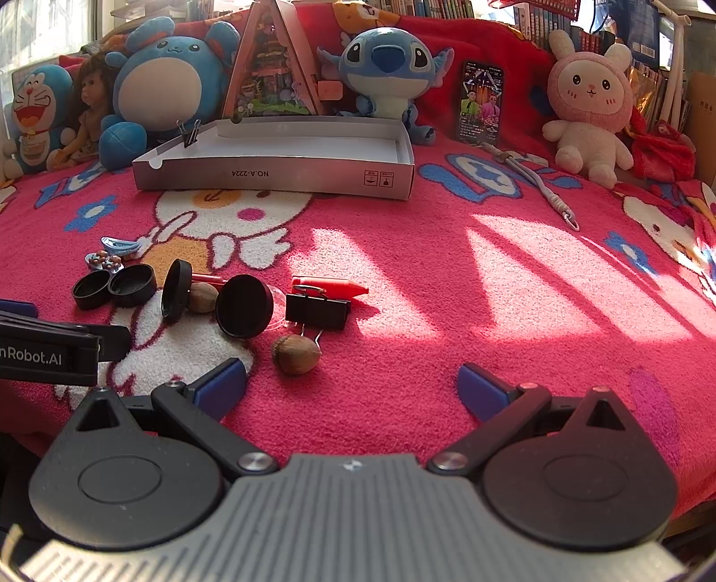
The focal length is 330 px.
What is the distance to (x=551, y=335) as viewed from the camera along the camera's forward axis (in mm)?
172

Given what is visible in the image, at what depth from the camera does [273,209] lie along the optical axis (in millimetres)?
273

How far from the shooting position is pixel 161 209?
0.275 metres

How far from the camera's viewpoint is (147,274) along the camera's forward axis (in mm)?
187

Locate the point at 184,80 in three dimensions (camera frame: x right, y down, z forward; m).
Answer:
(-0.261, -0.315, 0.393)

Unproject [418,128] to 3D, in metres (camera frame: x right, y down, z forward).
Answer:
(0.096, -0.236, 0.457)

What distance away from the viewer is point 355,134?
46.4 cm

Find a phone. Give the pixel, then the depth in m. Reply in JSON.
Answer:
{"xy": [481, 101], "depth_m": 0.488}

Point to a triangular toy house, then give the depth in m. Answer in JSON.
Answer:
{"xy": [273, 67], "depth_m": 0.429}

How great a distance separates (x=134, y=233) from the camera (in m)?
0.242

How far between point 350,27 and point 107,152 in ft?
1.449

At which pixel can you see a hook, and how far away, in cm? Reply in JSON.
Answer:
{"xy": [537, 178], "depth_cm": 35.7}

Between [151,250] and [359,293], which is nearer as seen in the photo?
[359,293]

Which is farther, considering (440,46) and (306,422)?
(440,46)

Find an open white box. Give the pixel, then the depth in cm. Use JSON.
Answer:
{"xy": [286, 161], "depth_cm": 28.0}

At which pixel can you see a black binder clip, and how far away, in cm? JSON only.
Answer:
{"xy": [317, 310], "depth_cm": 17.2}

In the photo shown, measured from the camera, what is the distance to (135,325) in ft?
0.529

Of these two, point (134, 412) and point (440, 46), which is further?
point (440, 46)

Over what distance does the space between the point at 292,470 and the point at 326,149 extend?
417 millimetres

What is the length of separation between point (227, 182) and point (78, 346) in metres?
0.236

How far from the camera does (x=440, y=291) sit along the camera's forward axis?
20.3cm
